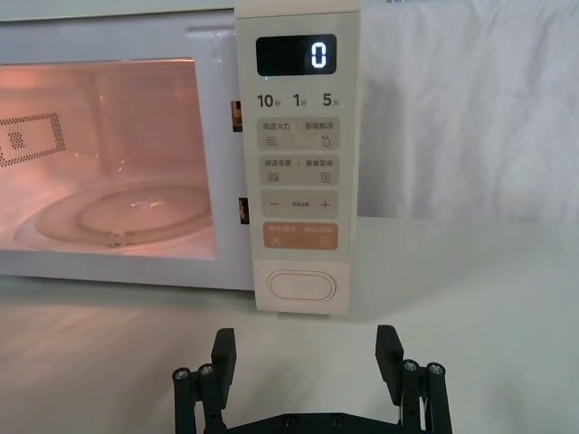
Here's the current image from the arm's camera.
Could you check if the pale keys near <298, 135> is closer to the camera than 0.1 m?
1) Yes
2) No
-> 2
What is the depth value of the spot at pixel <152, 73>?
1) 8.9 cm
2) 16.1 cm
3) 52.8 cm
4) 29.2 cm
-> 3
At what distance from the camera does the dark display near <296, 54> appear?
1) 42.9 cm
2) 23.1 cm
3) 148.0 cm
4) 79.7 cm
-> 2
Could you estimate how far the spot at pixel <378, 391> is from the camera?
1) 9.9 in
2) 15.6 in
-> 1
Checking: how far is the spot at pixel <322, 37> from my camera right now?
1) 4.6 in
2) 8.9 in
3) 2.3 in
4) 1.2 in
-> 2
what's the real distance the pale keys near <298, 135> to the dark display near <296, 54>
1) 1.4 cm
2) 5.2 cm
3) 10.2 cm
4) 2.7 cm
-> 2
